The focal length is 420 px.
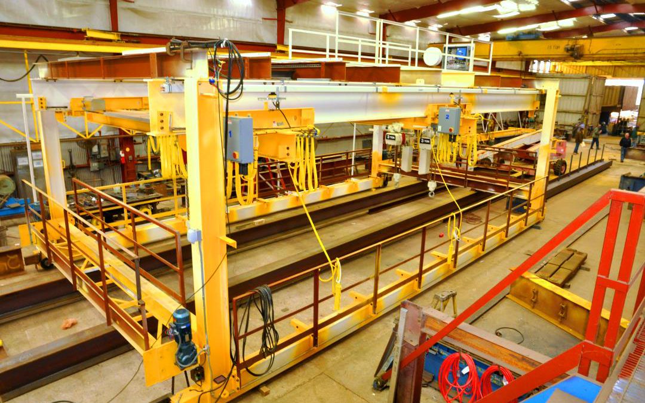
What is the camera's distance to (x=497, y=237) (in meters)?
9.97

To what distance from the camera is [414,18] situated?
21.8 metres

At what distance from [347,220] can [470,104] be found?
4183mm

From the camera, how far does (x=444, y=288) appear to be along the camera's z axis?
783cm

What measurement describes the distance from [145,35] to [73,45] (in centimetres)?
238

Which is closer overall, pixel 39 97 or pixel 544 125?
pixel 39 97

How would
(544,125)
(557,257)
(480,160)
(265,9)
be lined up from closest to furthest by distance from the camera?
(557,257), (544,125), (480,160), (265,9)

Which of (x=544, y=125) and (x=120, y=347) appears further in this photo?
(x=544, y=125)

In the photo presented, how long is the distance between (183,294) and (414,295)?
4170 mm

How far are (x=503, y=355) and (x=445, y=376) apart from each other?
0.99 m

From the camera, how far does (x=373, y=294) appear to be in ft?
21.4

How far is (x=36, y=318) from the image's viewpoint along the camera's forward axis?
21.5 feet

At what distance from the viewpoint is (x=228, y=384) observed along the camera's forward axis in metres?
4.80

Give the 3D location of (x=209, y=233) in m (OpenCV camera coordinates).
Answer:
(-1.19, 0.33, 4.41)

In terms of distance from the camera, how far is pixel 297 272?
7.77 meters

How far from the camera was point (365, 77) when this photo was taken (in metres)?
7.46

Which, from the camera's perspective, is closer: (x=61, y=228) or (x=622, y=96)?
(x=61, y=228)

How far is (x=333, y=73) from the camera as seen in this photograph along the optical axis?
22.6ft

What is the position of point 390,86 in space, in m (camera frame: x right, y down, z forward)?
(1.17, -1.99, 7.26)

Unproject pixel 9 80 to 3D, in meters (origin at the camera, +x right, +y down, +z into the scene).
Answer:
(-8.89, -3.44, 11.89)

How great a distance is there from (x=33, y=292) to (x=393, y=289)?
226 inches

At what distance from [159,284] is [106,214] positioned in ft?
22.8

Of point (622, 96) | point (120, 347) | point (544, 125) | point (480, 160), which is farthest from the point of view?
point (622, 96)
